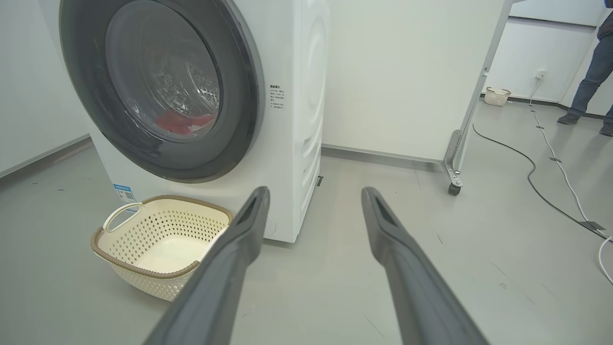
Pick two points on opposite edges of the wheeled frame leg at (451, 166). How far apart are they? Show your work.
Physical span ~ 25.3 cm
Endpoints: (451, 136), (452, 195)
Apparent span = sqrt((452 - 451)**2 + (195 - 136)**2) = 59 px
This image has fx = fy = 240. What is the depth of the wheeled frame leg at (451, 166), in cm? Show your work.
Depth = focal length * physical span / apparent span = 240 * 25.3 / 59 = 102.9 cm
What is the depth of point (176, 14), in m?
0.436
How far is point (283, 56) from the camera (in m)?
0.425
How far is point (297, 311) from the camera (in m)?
0.553
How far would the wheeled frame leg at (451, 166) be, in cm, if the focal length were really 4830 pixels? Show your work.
Depth = focal length * physical span / apparent span = 4830 * 25.3 / 59 = 2071.2 cm
